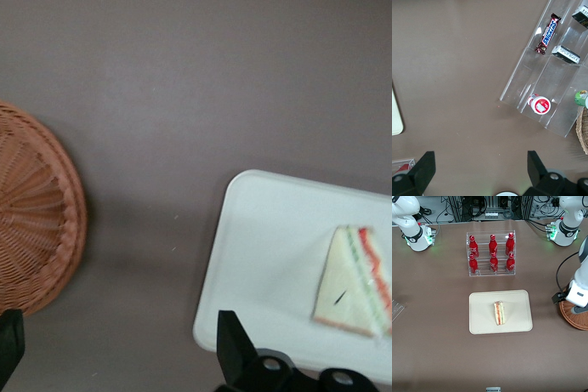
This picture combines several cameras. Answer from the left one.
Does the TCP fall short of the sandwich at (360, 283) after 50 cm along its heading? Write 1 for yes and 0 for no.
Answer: 0
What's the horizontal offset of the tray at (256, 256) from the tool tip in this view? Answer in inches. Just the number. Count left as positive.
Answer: -6.5
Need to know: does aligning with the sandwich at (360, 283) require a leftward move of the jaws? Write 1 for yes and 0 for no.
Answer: 0
